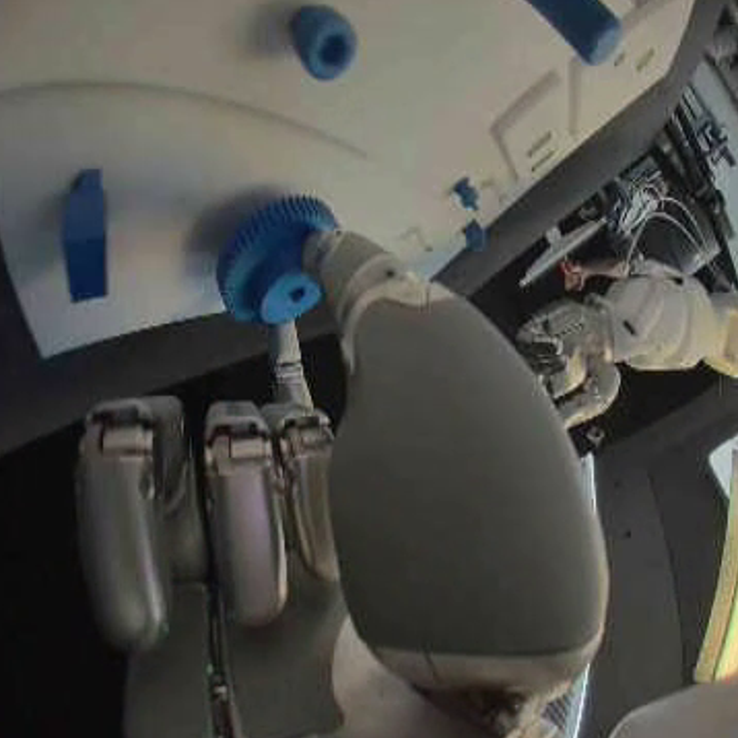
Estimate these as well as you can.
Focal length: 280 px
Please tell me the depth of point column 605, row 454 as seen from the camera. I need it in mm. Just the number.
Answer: 2034
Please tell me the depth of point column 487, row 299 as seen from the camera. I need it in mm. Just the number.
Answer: 1880
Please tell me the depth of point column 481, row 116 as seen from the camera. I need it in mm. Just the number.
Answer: 130
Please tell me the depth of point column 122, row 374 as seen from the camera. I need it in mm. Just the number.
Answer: 152
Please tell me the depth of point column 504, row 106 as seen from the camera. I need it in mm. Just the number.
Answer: 129
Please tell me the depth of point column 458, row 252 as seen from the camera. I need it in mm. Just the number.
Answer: 351
